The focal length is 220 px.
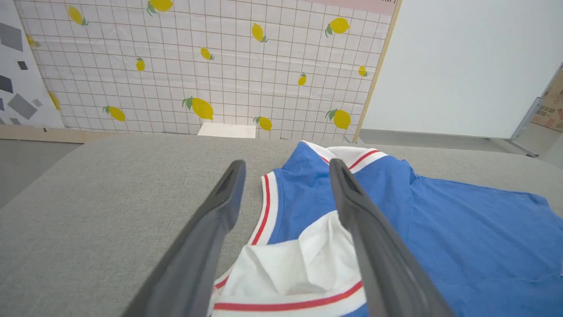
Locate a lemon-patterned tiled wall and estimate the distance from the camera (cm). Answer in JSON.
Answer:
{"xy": [198, 66], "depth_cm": 75.2}

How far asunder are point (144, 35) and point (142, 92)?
20.0cm

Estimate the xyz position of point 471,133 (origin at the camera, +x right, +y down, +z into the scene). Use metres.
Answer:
(1.103, -0.103, 1.210)

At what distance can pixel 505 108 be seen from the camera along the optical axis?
1.136m

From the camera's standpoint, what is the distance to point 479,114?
45.05 inches

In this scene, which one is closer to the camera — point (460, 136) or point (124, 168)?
point (124, 168)

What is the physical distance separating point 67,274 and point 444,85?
4.527 feet

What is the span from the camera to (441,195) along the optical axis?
12.01 inches

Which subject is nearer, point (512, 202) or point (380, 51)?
point (512, 202)

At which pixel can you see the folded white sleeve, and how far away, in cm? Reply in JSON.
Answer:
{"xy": [290, 263], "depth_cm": 19.4}

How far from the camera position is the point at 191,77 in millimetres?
770

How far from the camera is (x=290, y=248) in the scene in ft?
0.675

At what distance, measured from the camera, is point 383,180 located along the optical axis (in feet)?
0.939

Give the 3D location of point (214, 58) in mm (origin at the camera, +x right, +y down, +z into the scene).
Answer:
(-222, -319, 742)

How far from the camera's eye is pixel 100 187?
26.9cm

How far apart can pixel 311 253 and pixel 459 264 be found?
15.8 centimetres

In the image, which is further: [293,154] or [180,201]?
[293,154]

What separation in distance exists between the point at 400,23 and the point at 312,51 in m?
0.436

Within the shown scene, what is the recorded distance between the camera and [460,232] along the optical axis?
0.253 meters
